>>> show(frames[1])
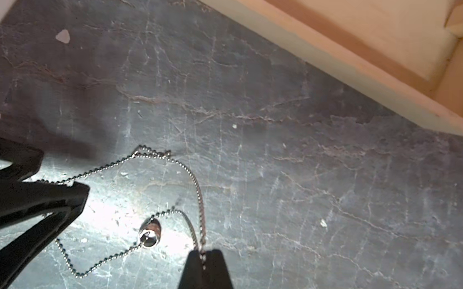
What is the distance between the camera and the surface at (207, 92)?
Approx. 18.9 centimetres
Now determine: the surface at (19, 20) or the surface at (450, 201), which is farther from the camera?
The surface at (450, 201)
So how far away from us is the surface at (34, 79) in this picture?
Approx. 16.6 centimetres
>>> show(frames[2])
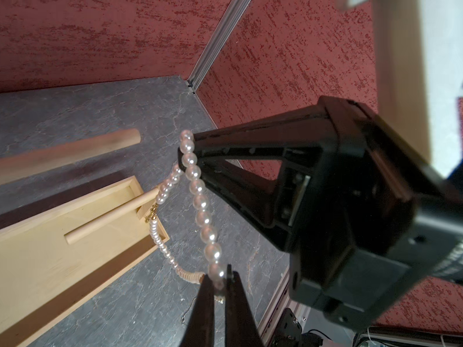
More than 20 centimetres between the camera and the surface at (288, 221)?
No
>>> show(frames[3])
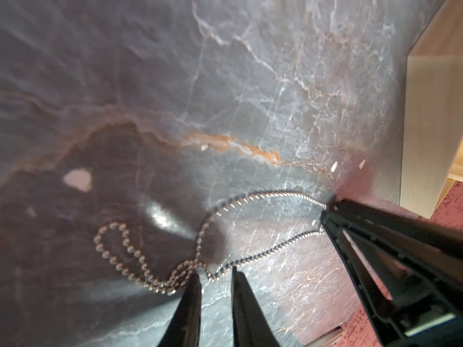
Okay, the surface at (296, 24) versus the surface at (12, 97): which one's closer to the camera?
The surface at (12, 97)
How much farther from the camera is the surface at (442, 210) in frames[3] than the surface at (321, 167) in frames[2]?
54.0 centimetres
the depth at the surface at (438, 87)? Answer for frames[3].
Approx. 14.7 centimetres
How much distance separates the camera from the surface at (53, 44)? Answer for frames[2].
Approx. 35.1 centimetres
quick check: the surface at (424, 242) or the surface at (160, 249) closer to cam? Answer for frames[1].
The surface at (160, 249)
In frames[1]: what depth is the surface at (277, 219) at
Approx. 21.6 centimetres
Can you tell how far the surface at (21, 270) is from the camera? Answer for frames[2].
Approx. 28.2 centimetres
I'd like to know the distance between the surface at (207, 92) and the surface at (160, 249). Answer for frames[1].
Approx. 10.8 centimetres
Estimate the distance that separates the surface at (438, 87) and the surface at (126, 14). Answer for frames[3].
Approx. 19.9 centimetres
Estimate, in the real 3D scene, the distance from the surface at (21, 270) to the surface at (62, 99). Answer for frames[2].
Approx. 32.5 centimetres
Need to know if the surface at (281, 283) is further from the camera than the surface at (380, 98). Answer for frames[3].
Yes
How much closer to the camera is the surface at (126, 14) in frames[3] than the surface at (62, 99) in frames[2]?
37.0 centimetres
